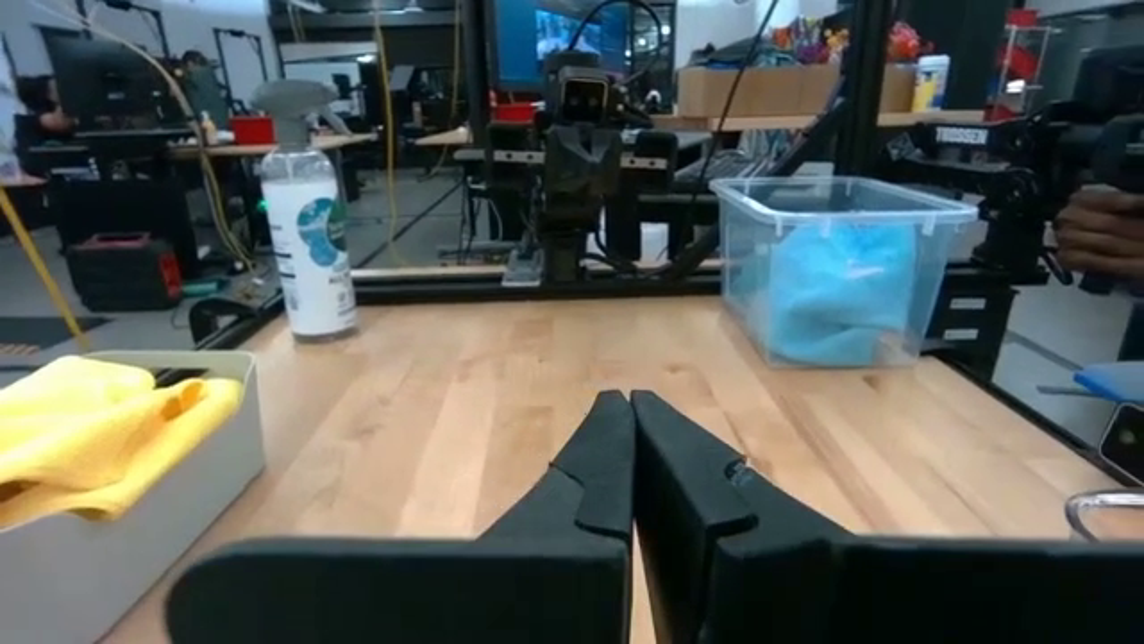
Q: Suppose a fan blew on the cloth at x=100, y=430 from the side that faces the centre of the picture. Which way would it get pushed, left or right? Format: JSON
A: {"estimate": "left"}
Q: Which side edge, left or right, could the blue towel at x=844, y=271 reach only after the longer sideways trip? Format: JSON
A: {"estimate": "left"}
